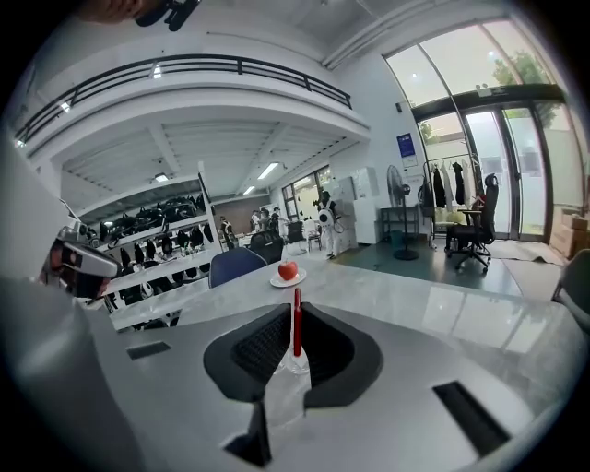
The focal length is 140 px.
**Question:** Could you estimate how far the point at (208, 152) is from the camera in meters? Return JSON.
**Answer:** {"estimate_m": 2.30}

**Question:** Tell me if the point at (347, 117) is nearer to the camera than 1 meter. Return JSON.
**Answer:** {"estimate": false}

**Question:** Judging by depth only, is the point at (166, 208) nearer to the viewer than the point at (240, 162)? Return JSON.
**Answer:** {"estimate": true}

**Question:** Of the point at (203, 177) and the point at (315, 187), which has the smaller depth? Return JSON.
**Answer:** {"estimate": "point at (203, 177)"}

**Question:** The point at (191, 336) — depth in meters? Return JSON.
**Answer:** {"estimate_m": 0.29}

